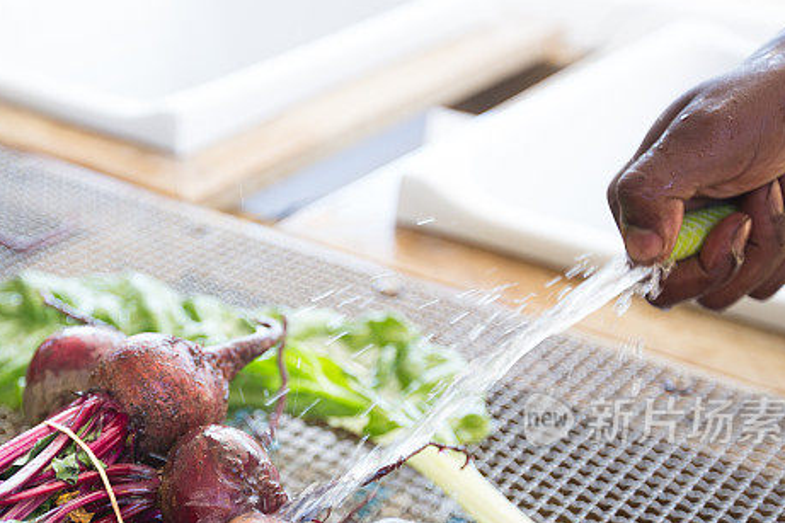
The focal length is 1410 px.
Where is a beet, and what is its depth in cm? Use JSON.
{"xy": [174, 384], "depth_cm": 59.4}
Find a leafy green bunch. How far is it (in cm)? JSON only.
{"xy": [317, 350], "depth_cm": 72.3}
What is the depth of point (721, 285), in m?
0.666
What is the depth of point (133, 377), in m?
0.590
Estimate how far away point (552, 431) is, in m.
0.695
